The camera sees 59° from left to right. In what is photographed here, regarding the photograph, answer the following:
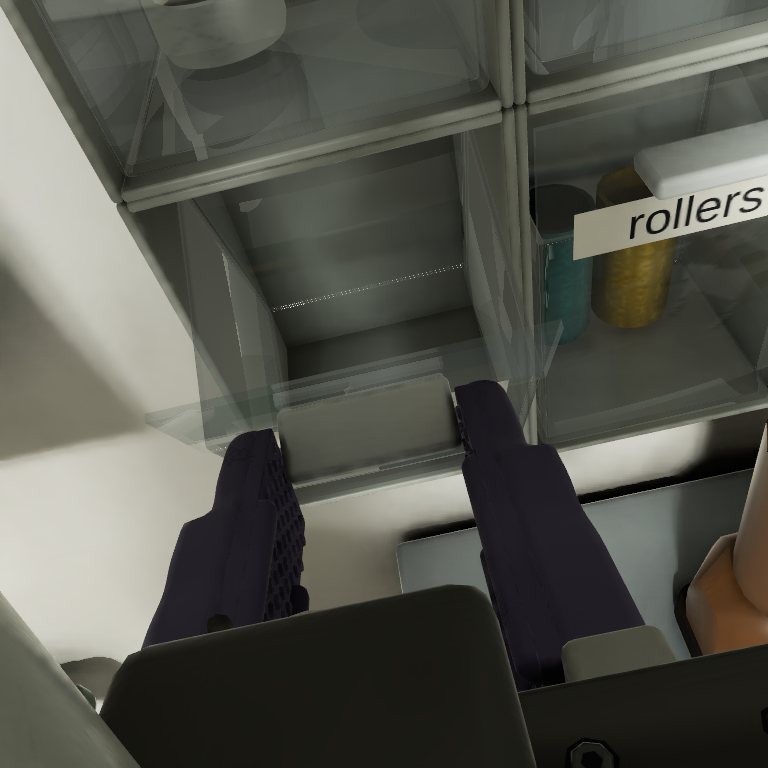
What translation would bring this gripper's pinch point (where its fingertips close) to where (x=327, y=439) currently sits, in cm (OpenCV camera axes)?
(-1.1, -0.5, -0.7)

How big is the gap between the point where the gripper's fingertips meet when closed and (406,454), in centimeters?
1.2

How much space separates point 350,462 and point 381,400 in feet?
0.050

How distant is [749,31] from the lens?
15.8 cm

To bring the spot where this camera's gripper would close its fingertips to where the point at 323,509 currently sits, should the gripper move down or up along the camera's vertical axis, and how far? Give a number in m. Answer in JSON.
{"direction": "down", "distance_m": 0.068}

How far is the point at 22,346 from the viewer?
32.5 centimetres

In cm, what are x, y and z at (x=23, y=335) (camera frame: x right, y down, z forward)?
(-16.9, -2.3, 32.0)

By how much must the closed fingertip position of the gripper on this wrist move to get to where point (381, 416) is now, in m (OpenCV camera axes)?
(0.001, -0.010, -0.007)

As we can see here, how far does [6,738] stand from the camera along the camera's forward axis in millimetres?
22

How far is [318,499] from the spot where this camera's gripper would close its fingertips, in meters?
0.123

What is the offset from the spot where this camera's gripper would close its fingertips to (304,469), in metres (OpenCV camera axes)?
(-0.016, 0.002, -0.008)

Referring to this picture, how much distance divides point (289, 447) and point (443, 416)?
35 millimetres

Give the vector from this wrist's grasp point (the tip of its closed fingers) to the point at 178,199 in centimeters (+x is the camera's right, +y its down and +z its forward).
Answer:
(-4.9, -6.2, 1.0)

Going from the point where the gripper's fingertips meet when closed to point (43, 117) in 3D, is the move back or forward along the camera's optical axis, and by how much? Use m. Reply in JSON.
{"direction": "forward", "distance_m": 0.090}

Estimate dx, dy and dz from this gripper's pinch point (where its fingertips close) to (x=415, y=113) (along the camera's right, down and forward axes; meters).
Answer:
(0.009, -0.081, 0.005)

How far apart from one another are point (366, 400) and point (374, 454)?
0.012 metres

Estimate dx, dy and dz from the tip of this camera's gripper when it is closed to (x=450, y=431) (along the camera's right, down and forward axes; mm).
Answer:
(16, -7, -10)

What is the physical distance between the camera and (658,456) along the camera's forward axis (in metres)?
0.468

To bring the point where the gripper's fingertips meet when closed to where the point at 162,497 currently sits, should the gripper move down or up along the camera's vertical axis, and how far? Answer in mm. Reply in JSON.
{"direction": "down", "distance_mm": 55}

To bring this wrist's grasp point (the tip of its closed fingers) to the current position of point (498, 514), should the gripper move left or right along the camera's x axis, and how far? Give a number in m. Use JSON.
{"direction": "right", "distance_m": 0.020}
